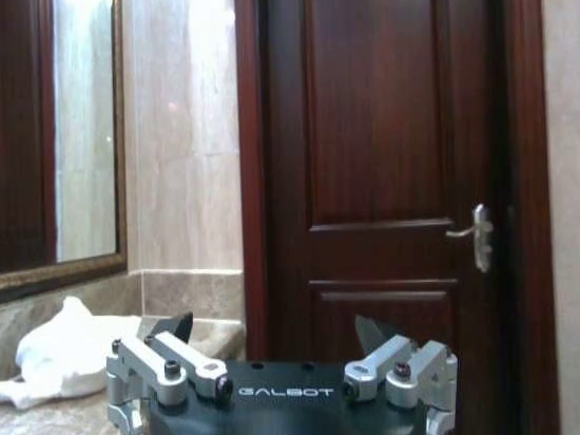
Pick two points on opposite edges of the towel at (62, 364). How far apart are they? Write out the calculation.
True size ≈ 18.3 cm
Edges: (26, 334), (97, 392)
Apparent size = √((97 - 26)² + (392 - 334)²) = 92 px
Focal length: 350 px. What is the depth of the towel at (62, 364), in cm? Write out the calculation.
Distance from the camera = focal length · true size / apparent size = 350 · 18.3 / 92 = 69.6 cm
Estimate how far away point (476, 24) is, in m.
1.005
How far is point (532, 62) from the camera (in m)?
0.876
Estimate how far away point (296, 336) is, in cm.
114.2
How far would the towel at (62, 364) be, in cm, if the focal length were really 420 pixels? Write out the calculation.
Distance from the camera = focal length · true size / apparent size = 420 · 18.3 / 92 = 83.5 cm
